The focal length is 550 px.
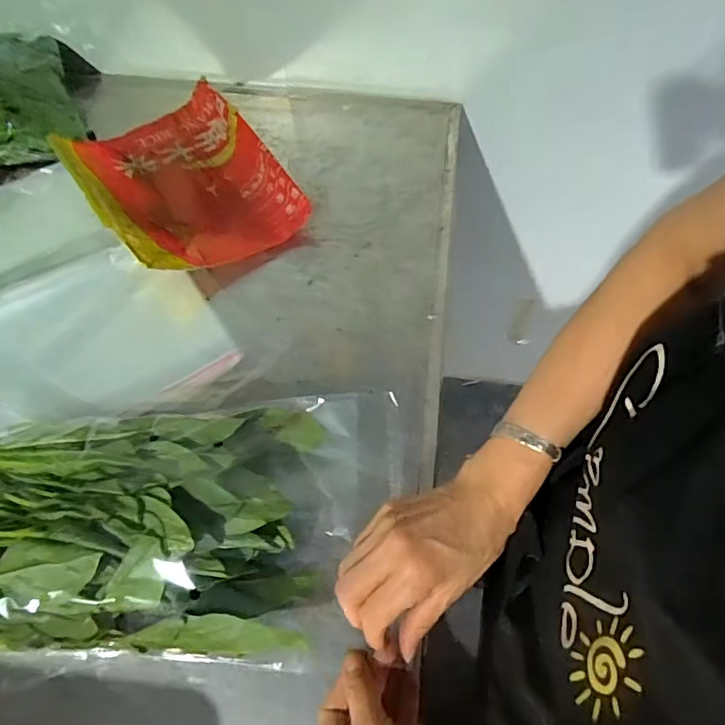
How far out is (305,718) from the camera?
0.409 metres

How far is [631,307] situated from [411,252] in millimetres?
315

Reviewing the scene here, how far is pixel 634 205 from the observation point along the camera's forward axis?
34.85 inches

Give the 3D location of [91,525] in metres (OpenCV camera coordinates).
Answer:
(-0.194, 0.117, 0.392)

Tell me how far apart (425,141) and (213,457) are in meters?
0.520

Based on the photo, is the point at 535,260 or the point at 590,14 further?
the point at 535,260

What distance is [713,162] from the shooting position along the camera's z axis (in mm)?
807

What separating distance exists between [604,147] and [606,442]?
0.678 m

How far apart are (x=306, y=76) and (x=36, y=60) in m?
0.346

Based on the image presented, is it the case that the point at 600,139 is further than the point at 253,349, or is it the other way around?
the point at 600,139

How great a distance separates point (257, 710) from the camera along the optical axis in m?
0.410

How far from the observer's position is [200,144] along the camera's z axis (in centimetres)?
72.1

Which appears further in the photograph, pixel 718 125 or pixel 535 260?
pixel 535 260

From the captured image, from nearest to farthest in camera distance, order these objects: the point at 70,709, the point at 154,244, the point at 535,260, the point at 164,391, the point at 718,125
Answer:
the point at 70,709
the point at 164,391
the point at 154,244
the point at 718,125
the point at 535,260

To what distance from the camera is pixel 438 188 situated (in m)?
0.686

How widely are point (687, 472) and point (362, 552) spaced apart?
219mm

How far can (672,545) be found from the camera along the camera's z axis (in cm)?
19.6

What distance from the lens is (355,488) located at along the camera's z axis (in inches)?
18.93

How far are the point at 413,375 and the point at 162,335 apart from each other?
0.875ft

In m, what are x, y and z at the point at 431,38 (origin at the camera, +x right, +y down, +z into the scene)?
(0.087, -0.408, 0.689)

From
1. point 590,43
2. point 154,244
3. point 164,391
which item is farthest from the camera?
point 590,43

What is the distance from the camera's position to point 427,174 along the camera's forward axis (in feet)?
2.298

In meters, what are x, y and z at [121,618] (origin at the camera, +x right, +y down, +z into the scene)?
(-0.166, 0.177, 0.378)
